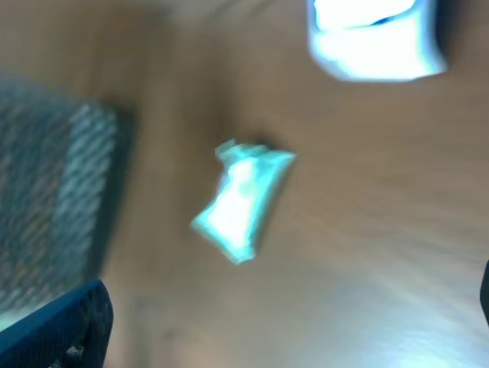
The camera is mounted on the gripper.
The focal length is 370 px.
- Along the approach vector, what's the offset from the TCP to the teal packet located at [228, 223]?
[1] 0.285 m
[2] 0.482 m
- 1
- Is the teal packet located at [228, 223] on the gripper's right or left side?
[1] left
[2] right
- 1
